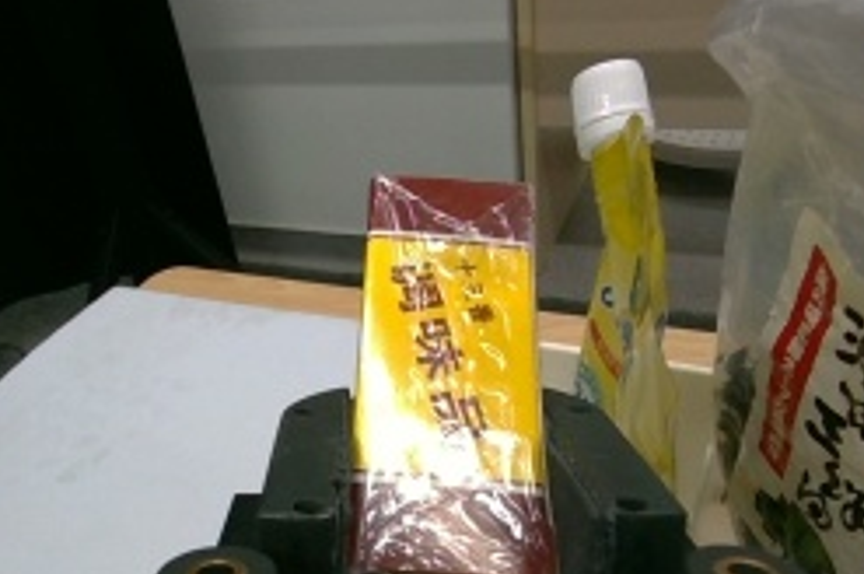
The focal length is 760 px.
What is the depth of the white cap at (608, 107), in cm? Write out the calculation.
Physical size ≈ 1.9 cm
Edge pixels: (574, 115), (649, 98)
Size in the image = sqrt((649 - 574)^2 + (115 - 98)^2) = 77 px
Depth = focal length * physical size / size in the image = 760 * 1.9 / 77 = 18.8 cm
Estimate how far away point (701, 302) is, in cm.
143.7
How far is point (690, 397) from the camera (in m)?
0.295
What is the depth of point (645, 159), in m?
0.193
